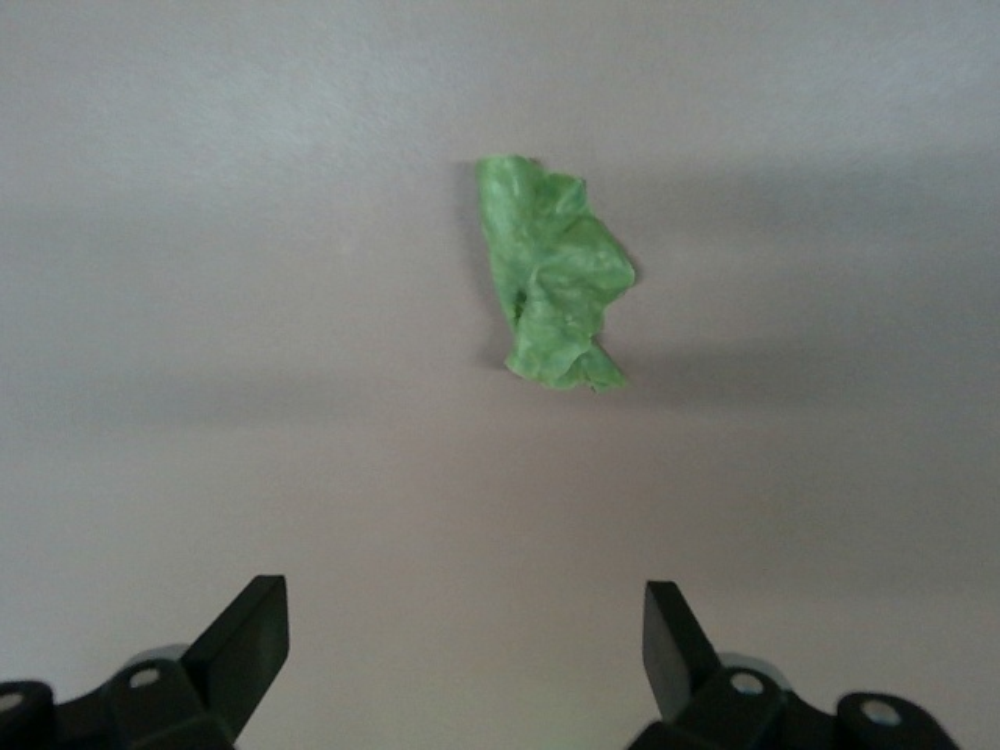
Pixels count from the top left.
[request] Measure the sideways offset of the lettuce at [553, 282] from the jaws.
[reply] For the lettuce at [553, 282]: 3.6 centimetres to the right.
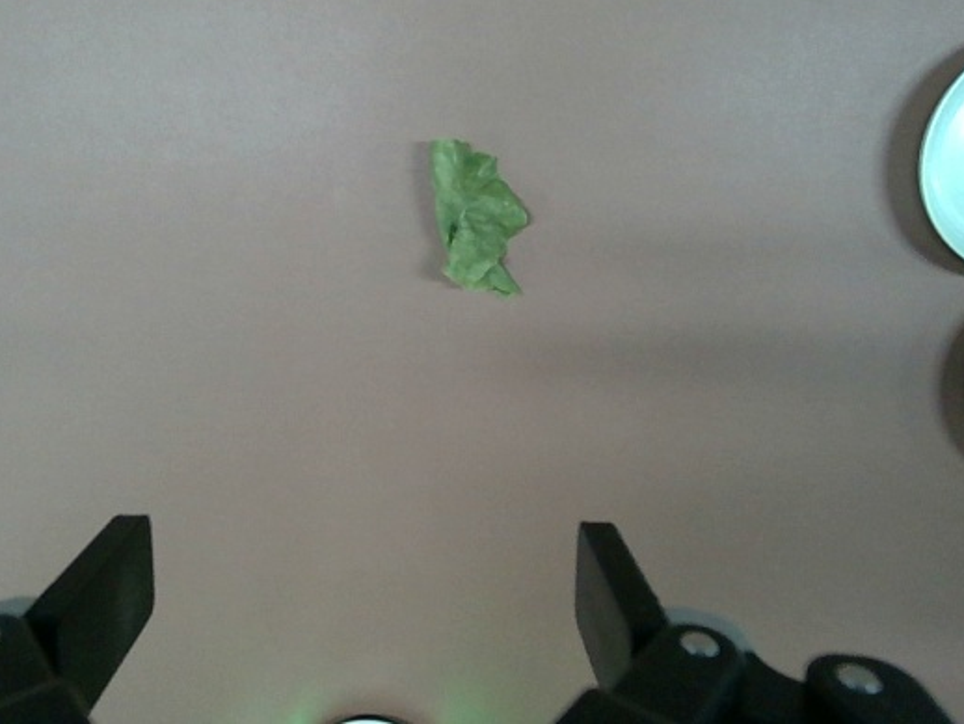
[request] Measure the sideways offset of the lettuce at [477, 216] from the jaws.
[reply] For the lettuce at [477, 216]: 6.3 centimetres to the right.
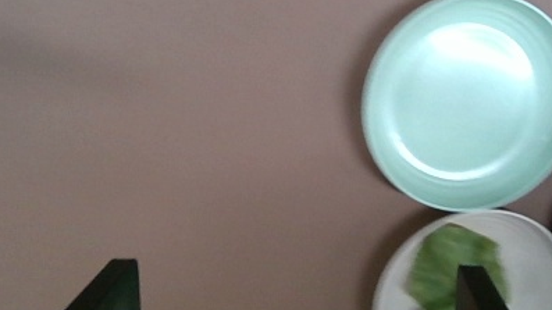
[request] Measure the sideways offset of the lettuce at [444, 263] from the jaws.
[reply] For the lettuce at [444, 263]: 11.3 centimetres to the right.
